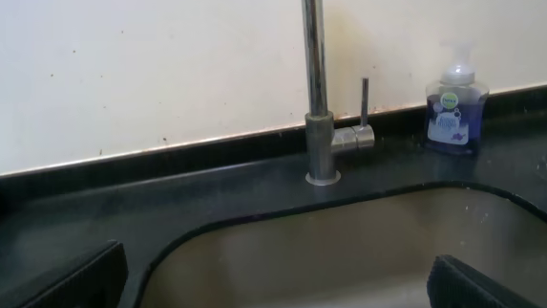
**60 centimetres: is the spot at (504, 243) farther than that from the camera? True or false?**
False

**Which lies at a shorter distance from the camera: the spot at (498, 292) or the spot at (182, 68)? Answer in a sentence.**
That would be the spot at (498, 292).

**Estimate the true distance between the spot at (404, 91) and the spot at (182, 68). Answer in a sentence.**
My estimate is 36.1 centimetres.

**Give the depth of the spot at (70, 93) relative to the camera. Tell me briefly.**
Roughly 45.5 centimetres from the viewpoint.

